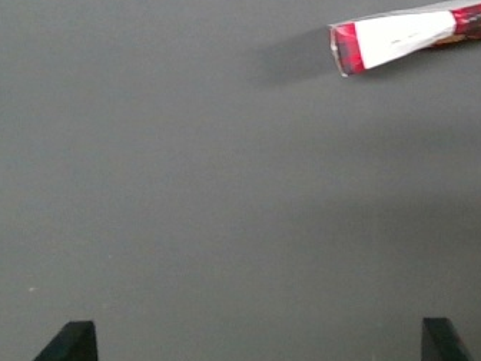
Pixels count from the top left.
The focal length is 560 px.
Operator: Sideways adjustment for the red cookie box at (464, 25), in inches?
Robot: 5.6 in to the right
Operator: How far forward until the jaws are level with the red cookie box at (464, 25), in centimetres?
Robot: about 27.7 cm
